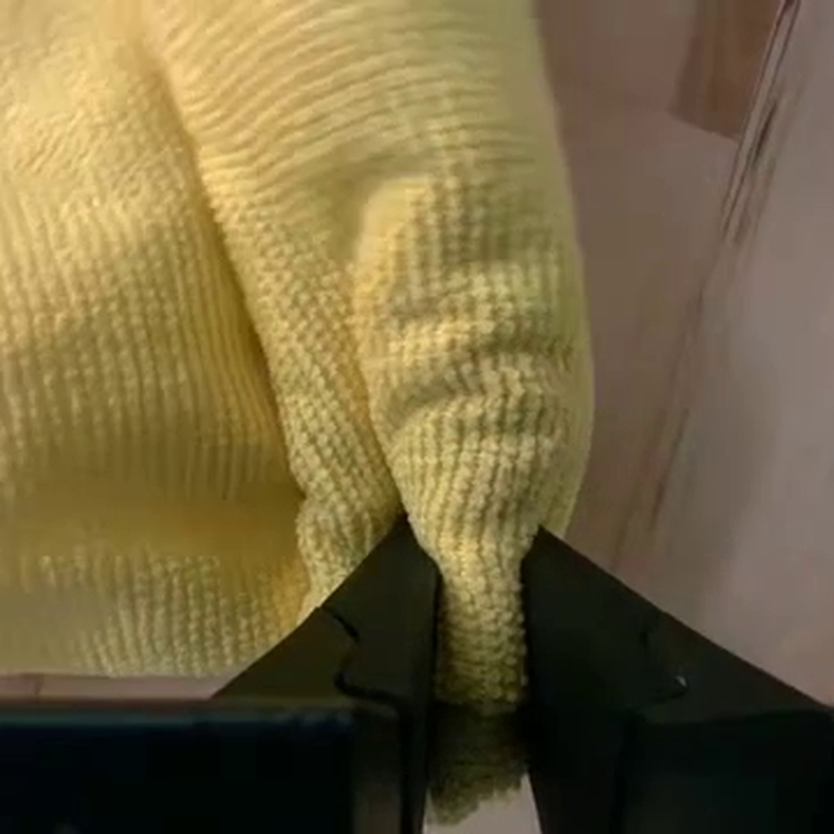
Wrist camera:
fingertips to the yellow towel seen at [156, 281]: 58 millimetres
